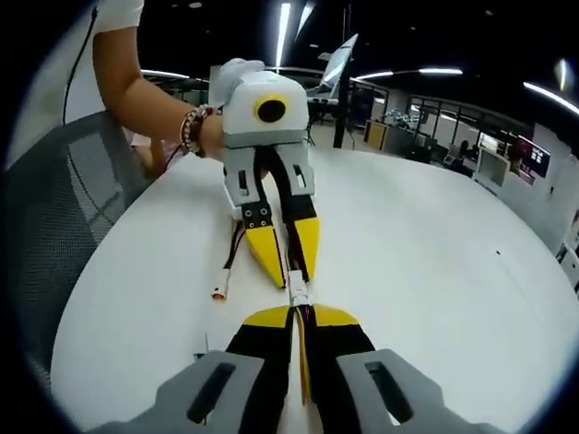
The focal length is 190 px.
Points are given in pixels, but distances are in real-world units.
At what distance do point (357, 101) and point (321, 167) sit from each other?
19.335 feet

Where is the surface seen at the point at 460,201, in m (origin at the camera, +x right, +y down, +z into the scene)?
(0.430, -0.043, 0.349)

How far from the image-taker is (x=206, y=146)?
211 millimetres

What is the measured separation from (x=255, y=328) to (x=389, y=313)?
105 mm

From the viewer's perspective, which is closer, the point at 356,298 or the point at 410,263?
the point at 356,298

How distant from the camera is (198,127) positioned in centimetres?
20.4

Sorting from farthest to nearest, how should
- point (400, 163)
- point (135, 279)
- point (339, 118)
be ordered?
1. point (339, 118)
2. point (400, 163)
3. point (135, 279)

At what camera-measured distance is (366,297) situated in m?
0.14

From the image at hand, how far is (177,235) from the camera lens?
0.18 m

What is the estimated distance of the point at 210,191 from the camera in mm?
275

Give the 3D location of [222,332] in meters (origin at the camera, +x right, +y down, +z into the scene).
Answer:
(-0.045, 0.076, 0.108)

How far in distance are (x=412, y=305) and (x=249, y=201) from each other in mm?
163

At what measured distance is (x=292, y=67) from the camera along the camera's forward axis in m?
4.73

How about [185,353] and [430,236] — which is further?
[430,236]

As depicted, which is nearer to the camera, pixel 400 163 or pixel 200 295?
pixel 200 295

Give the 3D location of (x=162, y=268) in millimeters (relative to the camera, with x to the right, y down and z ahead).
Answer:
(-116, 46, 145)

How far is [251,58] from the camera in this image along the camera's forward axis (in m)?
4.21

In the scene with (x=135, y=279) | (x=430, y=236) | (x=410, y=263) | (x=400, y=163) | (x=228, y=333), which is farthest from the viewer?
(x=400, y=163)

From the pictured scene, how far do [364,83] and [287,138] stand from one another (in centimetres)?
650.1

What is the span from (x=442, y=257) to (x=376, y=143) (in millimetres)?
4987

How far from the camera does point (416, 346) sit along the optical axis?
0.10 m

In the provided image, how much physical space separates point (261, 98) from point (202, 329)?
0.17 meters

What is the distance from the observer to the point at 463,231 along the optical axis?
230 millimetres
